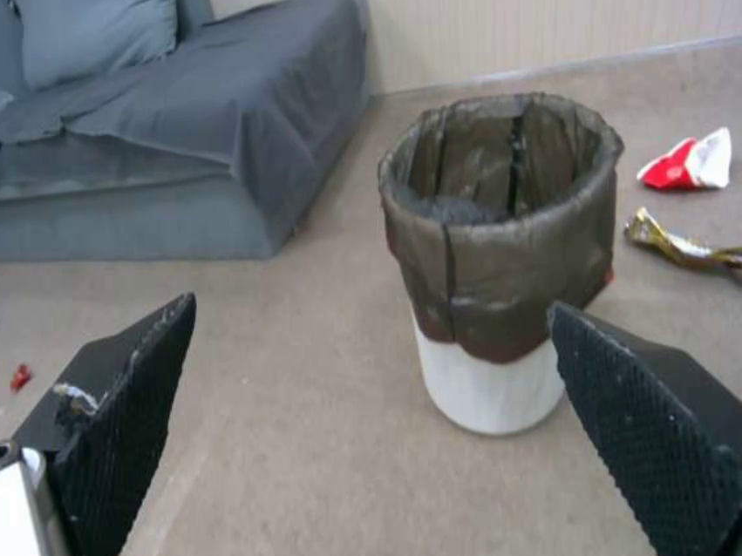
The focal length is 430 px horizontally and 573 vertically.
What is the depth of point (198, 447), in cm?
68.1
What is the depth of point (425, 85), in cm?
145.4
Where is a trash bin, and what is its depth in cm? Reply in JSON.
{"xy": [499, 185], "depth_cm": 60.0}
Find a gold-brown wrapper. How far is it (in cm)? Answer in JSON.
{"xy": [644, 230], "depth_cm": 69.9}
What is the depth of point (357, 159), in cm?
123.3
